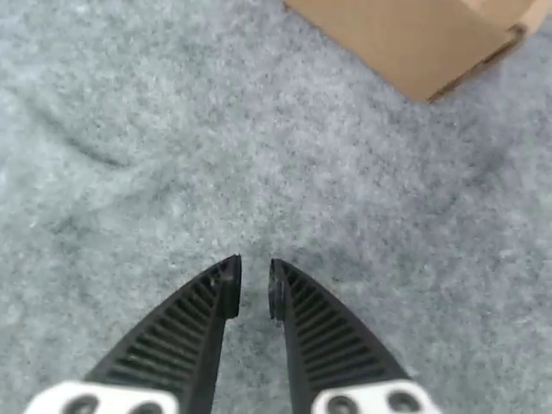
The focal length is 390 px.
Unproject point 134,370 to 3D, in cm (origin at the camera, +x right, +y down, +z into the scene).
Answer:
(-3.1, 3.3, 8.0)

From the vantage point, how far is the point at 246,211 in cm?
14.7

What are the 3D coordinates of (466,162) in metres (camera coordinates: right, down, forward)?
(0.074, -0.018, 0.159)

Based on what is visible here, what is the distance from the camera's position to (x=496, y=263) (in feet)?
0.51

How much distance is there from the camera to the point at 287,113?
0.15 metres

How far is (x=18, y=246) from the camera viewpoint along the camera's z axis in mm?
138

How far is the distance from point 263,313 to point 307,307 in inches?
1.47

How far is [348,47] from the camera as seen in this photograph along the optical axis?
15.7 centimetres

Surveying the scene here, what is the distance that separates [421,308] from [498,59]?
92 mm

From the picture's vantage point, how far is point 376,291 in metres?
0.15

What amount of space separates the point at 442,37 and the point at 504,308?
10.5cm

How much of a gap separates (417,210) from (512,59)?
0.08 m

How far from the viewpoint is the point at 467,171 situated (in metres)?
0.16

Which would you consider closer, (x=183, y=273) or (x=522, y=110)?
(x=183, y=273)

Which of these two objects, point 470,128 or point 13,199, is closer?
point 13,199

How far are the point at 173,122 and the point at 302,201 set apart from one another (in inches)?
2.27

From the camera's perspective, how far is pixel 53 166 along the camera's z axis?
5.59 inches

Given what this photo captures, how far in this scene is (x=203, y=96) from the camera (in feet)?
0.50

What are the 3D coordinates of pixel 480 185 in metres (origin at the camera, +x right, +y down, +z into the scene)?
(0.079, -0.009, 0.158)

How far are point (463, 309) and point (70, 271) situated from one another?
0.484 ft
